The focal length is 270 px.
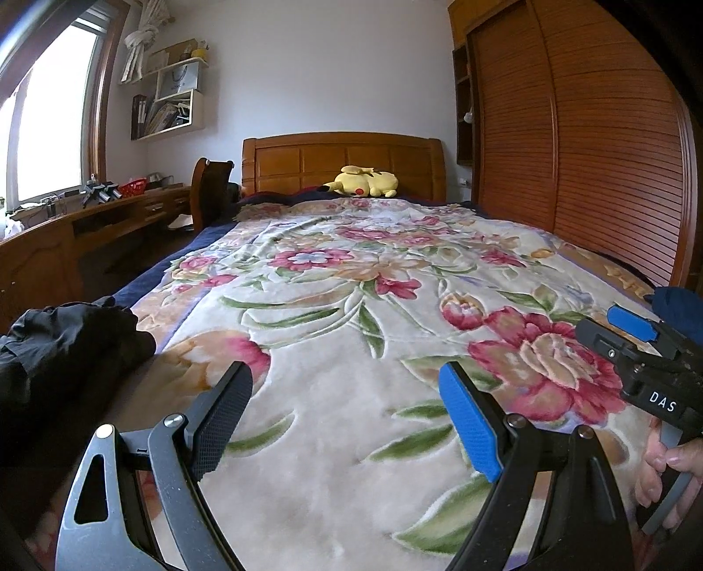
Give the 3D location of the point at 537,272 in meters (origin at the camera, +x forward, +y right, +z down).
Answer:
(0.573, 0.499, -0.062)

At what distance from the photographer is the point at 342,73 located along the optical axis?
4.833 ft

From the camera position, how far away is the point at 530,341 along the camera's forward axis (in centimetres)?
33.5

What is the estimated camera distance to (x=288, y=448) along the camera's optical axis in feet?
0.659

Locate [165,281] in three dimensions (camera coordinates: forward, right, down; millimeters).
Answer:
(540, -422, -34)

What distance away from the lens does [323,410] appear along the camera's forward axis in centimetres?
24.1

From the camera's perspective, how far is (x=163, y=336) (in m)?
0.342

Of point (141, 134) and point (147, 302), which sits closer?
point (147, 302)

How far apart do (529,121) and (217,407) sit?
154.7 cm

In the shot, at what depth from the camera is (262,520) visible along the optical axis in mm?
132

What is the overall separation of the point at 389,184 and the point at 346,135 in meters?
0.505

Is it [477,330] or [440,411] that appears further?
[477,330]

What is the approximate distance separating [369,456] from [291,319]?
0.803ft

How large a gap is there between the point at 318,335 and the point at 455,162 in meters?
2.019

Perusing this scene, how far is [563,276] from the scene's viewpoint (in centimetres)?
54.7

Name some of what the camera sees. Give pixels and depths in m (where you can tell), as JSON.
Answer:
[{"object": "floral blanket", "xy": [342, 308], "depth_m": 0.431}, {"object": "crumpled black garment", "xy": [66, 338]}]

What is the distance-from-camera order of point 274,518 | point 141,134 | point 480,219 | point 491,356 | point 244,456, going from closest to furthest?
point 274,518 < point 244,456 < point 491,356 < point 480,219 < point 141,134

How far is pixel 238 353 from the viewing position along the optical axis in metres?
0.316
